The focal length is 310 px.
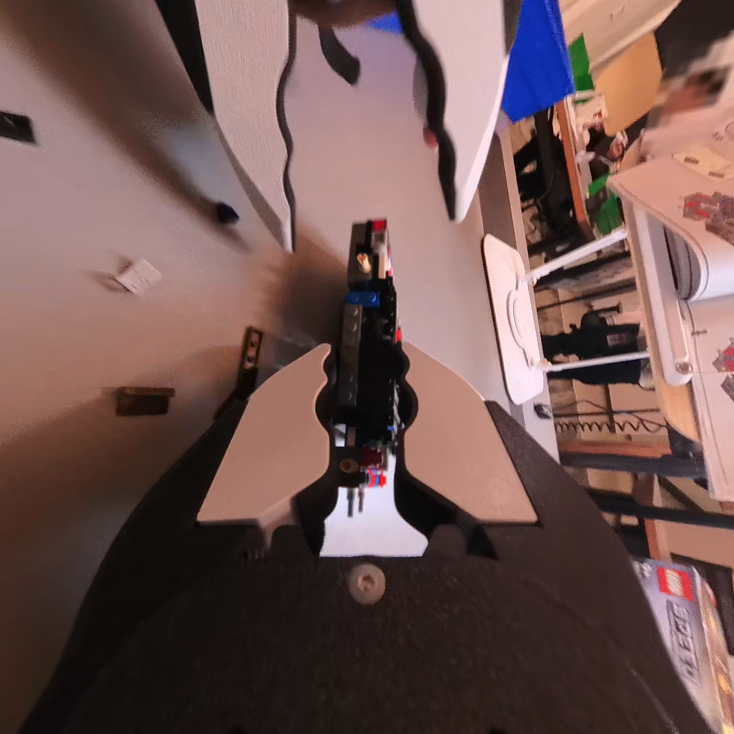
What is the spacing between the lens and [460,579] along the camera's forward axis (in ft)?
0.164

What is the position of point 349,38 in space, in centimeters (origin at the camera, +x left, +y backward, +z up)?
(1.4, -24.7, 26.4)

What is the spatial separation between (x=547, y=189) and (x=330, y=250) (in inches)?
70.69

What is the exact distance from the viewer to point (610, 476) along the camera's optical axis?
12.081 feet

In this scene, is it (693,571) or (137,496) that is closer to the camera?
(137,496)

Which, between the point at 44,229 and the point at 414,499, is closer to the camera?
the point at 414,499

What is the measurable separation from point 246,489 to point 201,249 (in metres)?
0.118

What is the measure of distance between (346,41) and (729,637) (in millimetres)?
2914

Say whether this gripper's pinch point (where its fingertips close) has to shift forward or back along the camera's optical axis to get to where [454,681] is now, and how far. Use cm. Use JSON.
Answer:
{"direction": "back", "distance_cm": 10.4}

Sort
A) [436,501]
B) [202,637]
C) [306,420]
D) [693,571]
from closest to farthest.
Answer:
1. [202,637]
2. [436,501]
3. [306,420]
4. [693,571]

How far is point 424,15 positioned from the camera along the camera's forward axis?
0.311 feet

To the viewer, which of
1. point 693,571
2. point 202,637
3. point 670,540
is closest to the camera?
point 202,637

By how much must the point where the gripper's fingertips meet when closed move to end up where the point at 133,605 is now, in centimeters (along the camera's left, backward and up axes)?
(3.8, 9.4, -4.7)

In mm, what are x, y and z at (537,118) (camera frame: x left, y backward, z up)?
(-876, -1580, 1276)

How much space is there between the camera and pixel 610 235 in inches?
14.19

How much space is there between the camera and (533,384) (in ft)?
1.500

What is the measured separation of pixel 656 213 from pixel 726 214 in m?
0.046

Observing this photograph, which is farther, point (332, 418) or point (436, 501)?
point (332, 418)

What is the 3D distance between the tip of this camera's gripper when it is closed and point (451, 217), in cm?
7.4

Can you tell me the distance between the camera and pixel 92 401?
106mm

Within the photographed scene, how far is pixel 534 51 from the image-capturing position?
0.456m

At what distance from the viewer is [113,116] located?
123mm

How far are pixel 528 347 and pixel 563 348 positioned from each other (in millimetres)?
2113

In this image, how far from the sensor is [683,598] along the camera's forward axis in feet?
1.221

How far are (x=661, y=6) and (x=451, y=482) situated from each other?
6.093 metres

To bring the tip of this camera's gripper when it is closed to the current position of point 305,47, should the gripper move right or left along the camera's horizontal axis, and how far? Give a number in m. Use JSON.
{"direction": "left", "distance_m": 0.041}

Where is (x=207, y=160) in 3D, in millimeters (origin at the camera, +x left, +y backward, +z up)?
(77, -148, 99)
